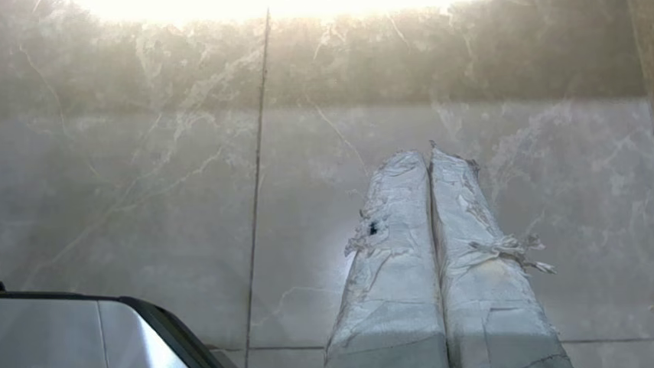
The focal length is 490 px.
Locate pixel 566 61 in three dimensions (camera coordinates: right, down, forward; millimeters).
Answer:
(364, -186, 714)

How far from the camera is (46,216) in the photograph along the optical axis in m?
0.724

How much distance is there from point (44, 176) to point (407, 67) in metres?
0.544

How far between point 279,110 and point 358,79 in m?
0.126

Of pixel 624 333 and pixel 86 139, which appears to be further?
pixel 86 139

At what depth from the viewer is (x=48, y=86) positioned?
2.612 feet

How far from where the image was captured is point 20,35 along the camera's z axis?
0.832 m

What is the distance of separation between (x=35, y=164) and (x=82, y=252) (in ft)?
0.514

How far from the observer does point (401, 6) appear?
0.779 meters

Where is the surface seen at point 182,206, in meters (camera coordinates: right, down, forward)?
(-0.196, 0.032, 0.708)

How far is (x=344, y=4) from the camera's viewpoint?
0.790 metres

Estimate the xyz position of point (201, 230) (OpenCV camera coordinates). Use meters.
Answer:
(-0.167, 0.064, 0.694)

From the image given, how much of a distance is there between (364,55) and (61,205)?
48.1 centimetres

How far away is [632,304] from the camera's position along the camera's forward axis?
1.930 feet

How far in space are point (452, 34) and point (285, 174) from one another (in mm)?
336

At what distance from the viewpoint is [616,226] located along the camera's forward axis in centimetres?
62.2

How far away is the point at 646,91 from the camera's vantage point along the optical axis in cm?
67.8

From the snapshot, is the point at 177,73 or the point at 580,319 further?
the point at 177,73

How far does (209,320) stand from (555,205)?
48.6cm

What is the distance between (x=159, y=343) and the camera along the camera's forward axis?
1.341 ft
